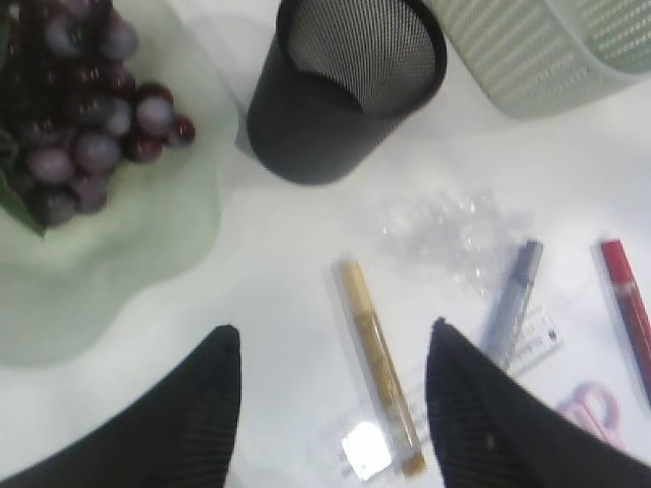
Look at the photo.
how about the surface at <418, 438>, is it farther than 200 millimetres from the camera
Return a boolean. True
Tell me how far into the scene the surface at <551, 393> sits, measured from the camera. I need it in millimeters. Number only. 328
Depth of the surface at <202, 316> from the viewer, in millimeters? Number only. 275
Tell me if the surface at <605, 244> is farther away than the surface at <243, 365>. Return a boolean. True
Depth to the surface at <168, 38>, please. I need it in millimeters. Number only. 261
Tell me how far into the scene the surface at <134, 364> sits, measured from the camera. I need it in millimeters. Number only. 259
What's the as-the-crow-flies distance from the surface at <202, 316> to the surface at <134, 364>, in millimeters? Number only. 41
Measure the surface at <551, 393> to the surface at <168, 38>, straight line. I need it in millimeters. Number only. 315
